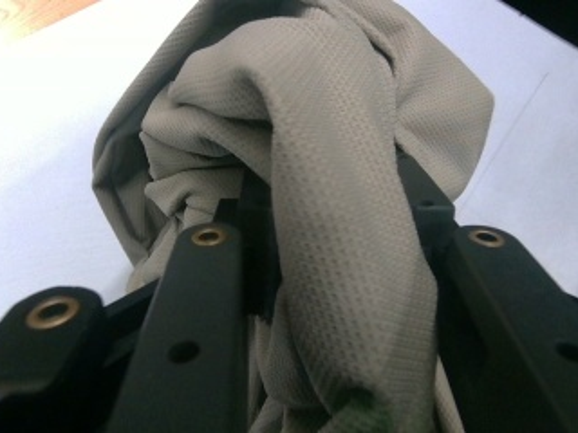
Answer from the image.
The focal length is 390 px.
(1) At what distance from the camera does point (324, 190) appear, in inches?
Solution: Roughly 2.6 inches
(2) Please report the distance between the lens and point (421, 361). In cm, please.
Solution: Roughly 7.2 centimeters
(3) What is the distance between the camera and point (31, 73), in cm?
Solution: Roughly 26.2 centimeters
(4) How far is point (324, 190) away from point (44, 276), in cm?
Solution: Roughly 19.3 centimeters
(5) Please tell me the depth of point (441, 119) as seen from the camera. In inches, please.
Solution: Roughly 4.2 inches
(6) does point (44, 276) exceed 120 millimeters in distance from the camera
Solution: Yep
